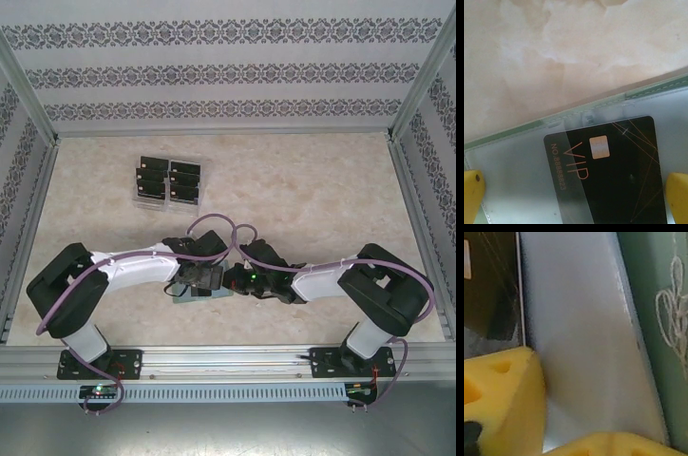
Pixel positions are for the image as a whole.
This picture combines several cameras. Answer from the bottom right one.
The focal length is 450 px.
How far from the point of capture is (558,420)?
11.1 cm

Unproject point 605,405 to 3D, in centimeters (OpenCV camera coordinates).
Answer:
(0.6, 1.2, 9.5)

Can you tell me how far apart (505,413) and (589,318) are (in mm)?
25

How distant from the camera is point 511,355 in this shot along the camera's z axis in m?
0.103

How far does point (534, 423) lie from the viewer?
0.326ft

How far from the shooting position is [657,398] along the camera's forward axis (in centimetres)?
8.4

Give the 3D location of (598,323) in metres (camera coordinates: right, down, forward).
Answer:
(0.005, -0.004, 0.090)

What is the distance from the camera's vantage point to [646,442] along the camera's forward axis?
0.086 meters

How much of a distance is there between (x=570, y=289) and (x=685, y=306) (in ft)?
0.090

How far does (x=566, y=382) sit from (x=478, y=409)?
0.028 meters

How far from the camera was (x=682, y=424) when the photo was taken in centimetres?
8.3

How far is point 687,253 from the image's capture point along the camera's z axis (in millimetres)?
72

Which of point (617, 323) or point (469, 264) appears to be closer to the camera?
point (617, 323)

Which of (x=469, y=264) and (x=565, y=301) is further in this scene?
(x=469, y=264)

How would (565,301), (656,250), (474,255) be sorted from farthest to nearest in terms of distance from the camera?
(474,255) > (565,301) > (656,250)

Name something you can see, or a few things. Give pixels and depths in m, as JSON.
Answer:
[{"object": "card", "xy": [482, 293], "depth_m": 0.122}]

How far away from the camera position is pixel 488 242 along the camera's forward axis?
0.114 meters
